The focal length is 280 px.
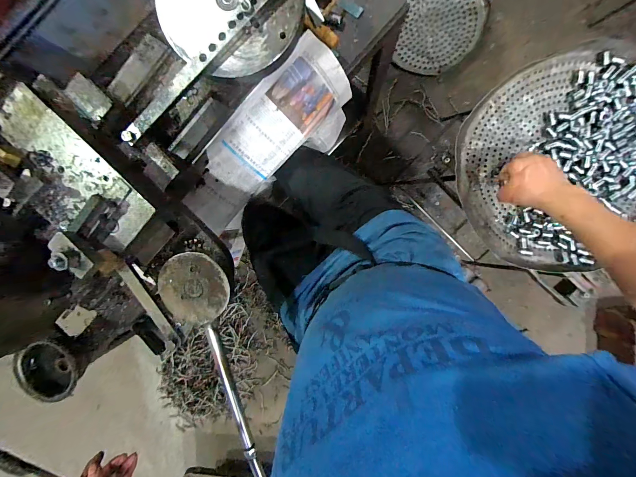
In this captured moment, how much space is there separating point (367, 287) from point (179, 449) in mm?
1685

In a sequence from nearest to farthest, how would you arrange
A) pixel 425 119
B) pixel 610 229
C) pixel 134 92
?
pixel 610 229, pixel 134 92, pixel 425 119

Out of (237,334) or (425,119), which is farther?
(237,334)

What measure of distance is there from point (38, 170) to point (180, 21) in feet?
0.841

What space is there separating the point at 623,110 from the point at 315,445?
2.356 feet

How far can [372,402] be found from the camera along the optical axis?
0.223 metres

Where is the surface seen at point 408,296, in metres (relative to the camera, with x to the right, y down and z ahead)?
(0.106, 0.068, 0.332)

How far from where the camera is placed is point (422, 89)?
113.2 centimetres

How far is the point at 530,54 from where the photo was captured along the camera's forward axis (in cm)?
108.6

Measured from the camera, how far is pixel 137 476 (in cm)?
139.5

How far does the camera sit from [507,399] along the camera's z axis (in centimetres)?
17.9

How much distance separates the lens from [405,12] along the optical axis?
107.7cm

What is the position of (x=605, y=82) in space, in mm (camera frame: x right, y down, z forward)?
(499, -270, 491)

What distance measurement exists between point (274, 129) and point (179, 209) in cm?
20.8

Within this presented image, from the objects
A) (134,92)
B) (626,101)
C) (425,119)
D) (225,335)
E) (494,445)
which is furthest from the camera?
(225,335)

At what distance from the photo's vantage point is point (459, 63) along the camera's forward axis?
111.0 centimetres

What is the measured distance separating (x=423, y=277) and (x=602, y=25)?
141.6 centimetres

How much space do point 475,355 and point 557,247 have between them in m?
0.472

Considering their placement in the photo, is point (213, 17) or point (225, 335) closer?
point (213, 17)

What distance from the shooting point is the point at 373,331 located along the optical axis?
288 mm

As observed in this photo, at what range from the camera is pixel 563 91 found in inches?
19.88

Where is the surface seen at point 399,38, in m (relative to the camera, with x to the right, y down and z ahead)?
(0.316, -0.770, 1.093)

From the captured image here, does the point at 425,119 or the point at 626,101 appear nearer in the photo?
the point at 626,101
